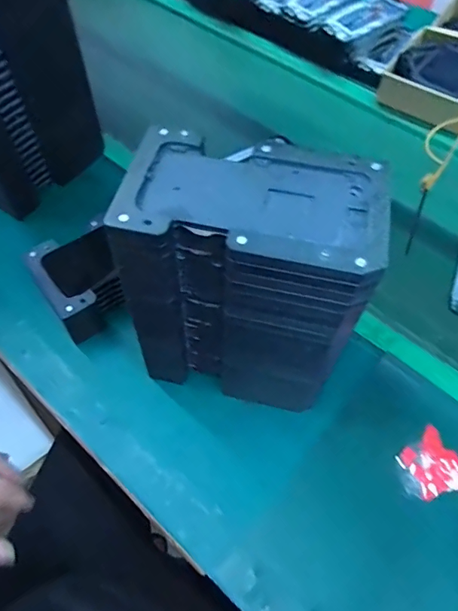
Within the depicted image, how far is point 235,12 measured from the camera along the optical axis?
0.946 m

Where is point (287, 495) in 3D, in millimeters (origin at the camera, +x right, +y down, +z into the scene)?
(60, 195, 477)

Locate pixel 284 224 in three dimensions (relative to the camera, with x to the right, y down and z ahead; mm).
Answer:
(39, -57, 326)

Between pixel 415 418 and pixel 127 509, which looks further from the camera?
pixel 127 509

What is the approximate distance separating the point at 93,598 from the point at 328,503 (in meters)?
0.256

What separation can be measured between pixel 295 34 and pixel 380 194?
726 millimetres

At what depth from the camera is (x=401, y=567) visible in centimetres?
45.0

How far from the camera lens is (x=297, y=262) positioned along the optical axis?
30.0 cm

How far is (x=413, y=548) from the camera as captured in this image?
45.5 cm

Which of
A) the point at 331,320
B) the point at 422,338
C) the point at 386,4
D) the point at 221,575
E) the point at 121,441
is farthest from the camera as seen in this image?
the point at 386,4

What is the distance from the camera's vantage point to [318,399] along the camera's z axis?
51.5 cm

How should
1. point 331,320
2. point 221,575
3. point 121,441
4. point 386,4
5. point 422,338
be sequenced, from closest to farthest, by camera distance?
1. point 331,320
2. point 221,575
3. point 121,441
4. point 422,338
5. point 386,4

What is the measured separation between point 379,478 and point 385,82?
65.9 cm

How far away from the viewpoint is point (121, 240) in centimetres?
32.5

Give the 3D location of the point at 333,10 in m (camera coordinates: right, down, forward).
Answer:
(0.197, -0.558, 0.882)

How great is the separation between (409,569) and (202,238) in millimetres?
375

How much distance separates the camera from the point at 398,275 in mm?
603

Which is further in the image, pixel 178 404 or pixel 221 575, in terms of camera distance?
pixel 178 404

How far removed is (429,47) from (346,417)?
0.698 metres

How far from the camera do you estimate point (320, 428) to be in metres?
0.505

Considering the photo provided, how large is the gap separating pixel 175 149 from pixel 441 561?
0.446 meters

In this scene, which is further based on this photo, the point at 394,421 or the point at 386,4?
the point at 386,4

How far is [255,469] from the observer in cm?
48.9
